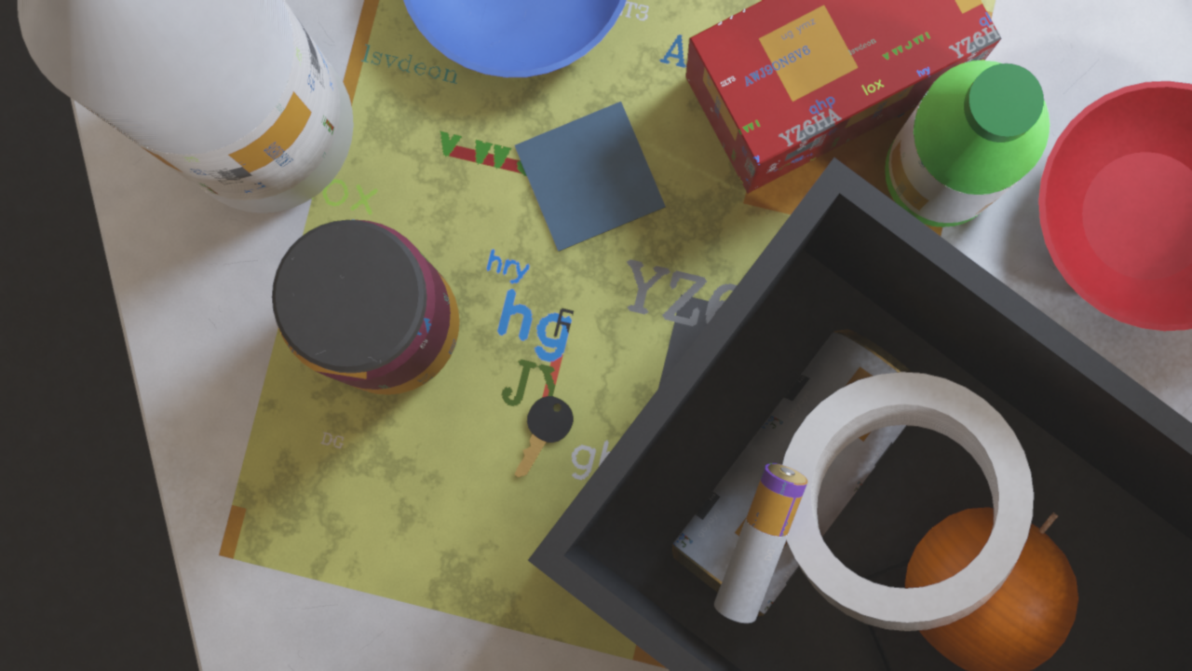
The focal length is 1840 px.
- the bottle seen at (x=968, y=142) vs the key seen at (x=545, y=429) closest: bottle
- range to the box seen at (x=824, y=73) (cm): 82.6
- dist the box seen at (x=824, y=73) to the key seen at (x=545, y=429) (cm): 21.7
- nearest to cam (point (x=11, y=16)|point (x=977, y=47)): point (x=977, y=47)
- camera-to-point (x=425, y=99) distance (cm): 90.9
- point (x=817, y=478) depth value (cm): 78.0
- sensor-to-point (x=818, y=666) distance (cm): 87.7
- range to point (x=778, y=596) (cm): 88.0
